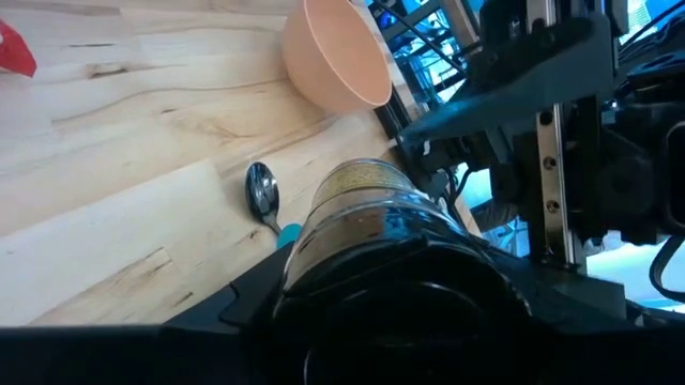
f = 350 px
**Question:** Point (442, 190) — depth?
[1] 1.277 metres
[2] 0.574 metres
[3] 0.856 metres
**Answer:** 2

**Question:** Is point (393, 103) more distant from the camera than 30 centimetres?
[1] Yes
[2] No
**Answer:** 1

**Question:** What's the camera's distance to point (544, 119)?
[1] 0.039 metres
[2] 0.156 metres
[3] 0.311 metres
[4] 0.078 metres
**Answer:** 2

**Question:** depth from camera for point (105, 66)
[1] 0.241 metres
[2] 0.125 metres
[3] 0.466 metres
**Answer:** 1

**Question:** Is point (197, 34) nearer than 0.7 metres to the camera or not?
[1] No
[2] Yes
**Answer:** 2

